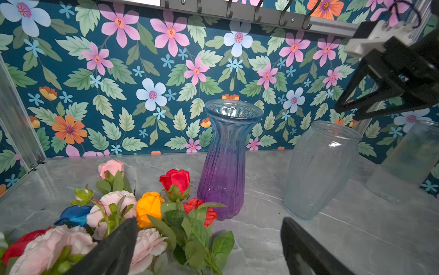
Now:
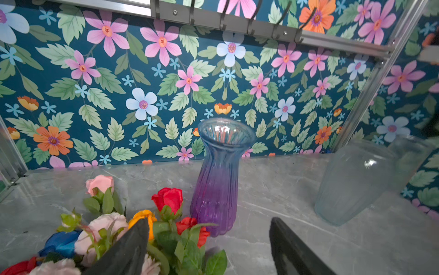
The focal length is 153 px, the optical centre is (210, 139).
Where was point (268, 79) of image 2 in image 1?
[276, 69]
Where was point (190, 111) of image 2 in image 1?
[198, 102]
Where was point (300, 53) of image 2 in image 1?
[308, 42]
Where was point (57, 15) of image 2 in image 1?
[75, 9]
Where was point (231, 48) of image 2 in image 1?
[238, 38]
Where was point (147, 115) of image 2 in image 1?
[156, 106]
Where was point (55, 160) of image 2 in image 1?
[71, 149]
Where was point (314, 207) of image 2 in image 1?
[326, 197]
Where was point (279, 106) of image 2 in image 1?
[288, 97]
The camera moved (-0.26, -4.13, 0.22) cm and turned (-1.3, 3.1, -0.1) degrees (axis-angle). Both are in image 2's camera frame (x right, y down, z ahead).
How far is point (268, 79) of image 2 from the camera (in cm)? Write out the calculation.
Match in image 1: (276, 69)
Lens distortion: small, but non-square pixels can throw off triangulation
Depth ≈ 51.2 cm
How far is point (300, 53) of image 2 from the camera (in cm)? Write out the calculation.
Match in image 1: (308, 42)
Lens distortion: small, but non-square pixels can throw off triangulation
Depth ≈ 49.5 cm
